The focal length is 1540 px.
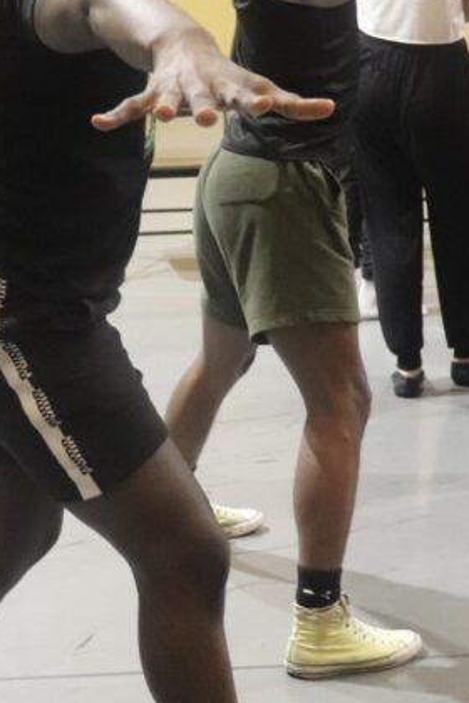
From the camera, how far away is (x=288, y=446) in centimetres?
395

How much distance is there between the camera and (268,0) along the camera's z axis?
2.57 meters

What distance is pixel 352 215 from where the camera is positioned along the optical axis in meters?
5.27

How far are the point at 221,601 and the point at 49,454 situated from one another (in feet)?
0.97

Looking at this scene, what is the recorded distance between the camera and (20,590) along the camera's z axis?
121 inches

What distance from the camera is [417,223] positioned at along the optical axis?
433 cm

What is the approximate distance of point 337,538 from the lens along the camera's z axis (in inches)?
109

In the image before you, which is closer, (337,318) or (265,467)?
(337,318)

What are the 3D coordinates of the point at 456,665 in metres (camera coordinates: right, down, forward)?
(0.40, 0.56, 2.81)

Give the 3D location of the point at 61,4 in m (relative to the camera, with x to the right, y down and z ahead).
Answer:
(-0.17, -0.34, 1.47)

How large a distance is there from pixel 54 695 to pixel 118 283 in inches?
39.2

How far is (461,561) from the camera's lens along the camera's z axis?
10.7 ft

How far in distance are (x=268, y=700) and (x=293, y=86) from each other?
1058 millimetres

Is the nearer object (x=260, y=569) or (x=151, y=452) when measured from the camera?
(x=151, y=452)

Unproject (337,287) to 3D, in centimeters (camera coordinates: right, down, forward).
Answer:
(18, -11, 263)

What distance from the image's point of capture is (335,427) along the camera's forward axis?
8.84ft

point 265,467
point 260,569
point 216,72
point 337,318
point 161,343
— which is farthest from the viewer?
point 161,343

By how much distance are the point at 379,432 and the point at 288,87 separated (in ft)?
5.19

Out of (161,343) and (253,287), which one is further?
(161,343)

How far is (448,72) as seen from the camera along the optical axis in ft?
13.6

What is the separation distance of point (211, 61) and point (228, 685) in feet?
3.15

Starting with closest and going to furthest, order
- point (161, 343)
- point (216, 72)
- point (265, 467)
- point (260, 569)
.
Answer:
point (216, 72), point (260, 569), point (265, 467), point (161, 343)

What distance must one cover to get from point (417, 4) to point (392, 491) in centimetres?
133
